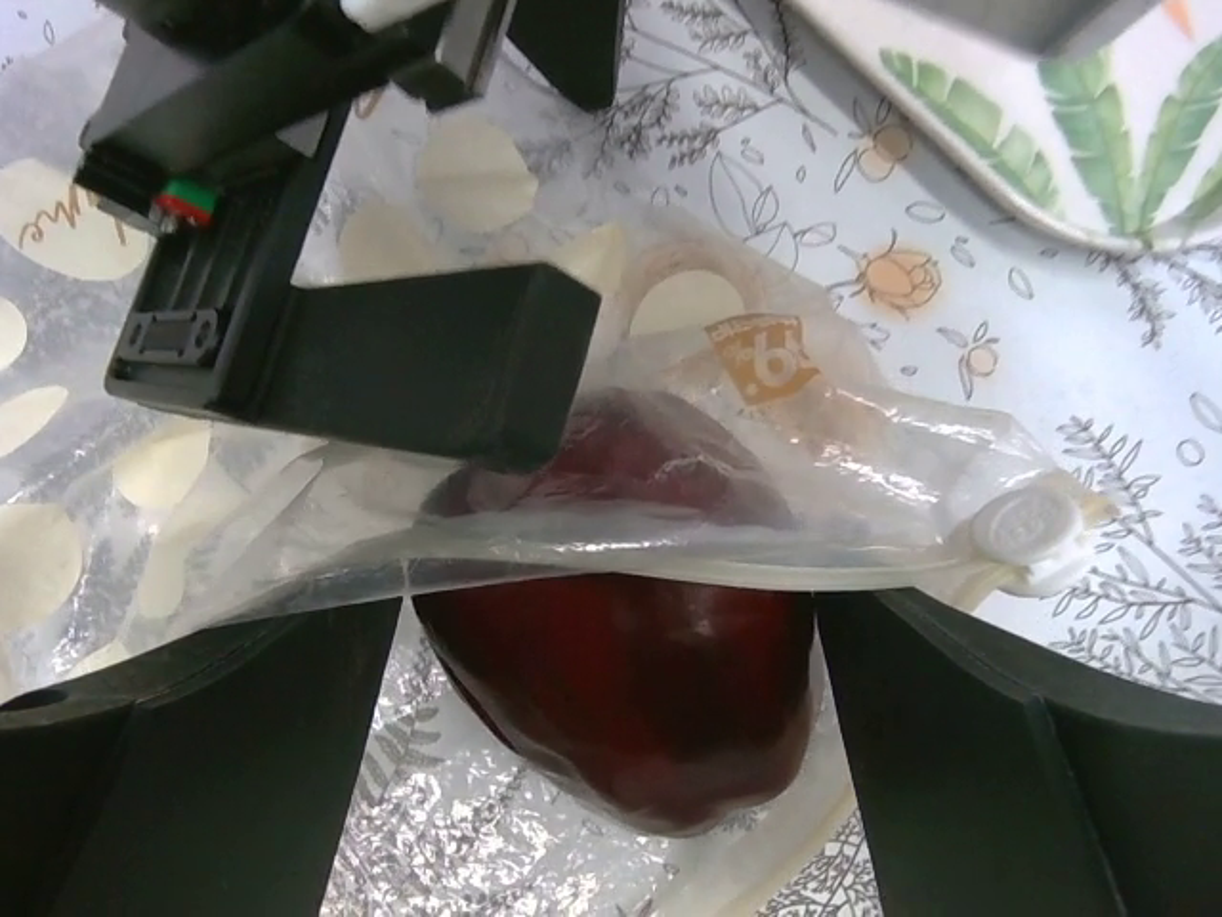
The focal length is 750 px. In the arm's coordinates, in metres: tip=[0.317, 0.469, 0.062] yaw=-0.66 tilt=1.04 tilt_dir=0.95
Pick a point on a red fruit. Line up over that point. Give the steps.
Red fruit: pixel (659, 696)
Where the gripper would land: (604, 563)
Gap right in the picture ≈ 0.011 m
Gap up in the picture ≈ -0.023 m
Picture right, in the arm's axes = (cos(yaw), sin(yaw)) = (cos(-0.66), sin(-0.66)) = (0.790, -0.613)
Picture up, in the arm's axes = (-sin(yaw), cos(yaw)) = (0.613, 0.790)
Move = gap right · picture right + gap up · picture up = 0.011 · (0.790, -0.613) + (-0.023) · (0.613, 0.790) = (-0.005, -0.025) m
New position = tip + move = (0.317, 0.469) + (-0.005, -0.025) = (0.312, 0.444) m
Length of the move = √((-0.005)² + (-0.025)²) = 0.025 m
Lined up already (within 0.02 m)? 0.025 ≥ 0.02, so no
